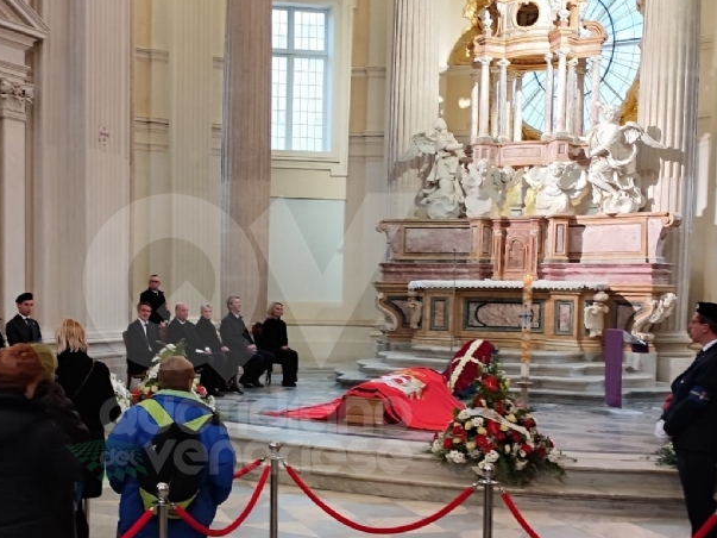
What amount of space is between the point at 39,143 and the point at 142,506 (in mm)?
8426

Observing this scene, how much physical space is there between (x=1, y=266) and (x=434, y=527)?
676cm

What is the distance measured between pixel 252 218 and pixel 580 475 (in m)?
9.05

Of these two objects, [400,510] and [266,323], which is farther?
[266,323]

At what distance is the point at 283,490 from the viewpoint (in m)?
8.83

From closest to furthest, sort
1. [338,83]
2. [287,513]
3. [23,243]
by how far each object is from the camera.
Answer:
1. [287,513]
2. [23,243]
3. [338,83]

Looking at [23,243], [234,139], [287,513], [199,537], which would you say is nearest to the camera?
[199,537]

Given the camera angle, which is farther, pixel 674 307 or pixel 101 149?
pixel 674 307

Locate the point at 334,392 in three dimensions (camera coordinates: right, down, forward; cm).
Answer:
(-38, 194, 1438)

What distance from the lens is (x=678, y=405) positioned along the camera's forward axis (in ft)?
21.3

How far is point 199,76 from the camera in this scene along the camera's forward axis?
2004cm

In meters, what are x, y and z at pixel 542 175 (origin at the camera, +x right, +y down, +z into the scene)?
(3.10, -1.56, 16.43)

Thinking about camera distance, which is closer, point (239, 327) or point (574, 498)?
point (574, 498)

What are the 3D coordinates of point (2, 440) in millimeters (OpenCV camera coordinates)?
(-1589, 766, 3914)

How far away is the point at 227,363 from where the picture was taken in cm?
1366

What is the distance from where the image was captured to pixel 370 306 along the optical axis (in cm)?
2029

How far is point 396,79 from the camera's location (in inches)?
744

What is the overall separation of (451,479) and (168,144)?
43.2 feet

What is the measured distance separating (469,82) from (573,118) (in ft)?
14.1

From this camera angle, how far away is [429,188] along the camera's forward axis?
16.8 metres

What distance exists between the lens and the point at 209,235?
1968 cm

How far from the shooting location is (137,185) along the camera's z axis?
19394mm

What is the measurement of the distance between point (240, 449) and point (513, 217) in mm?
7621
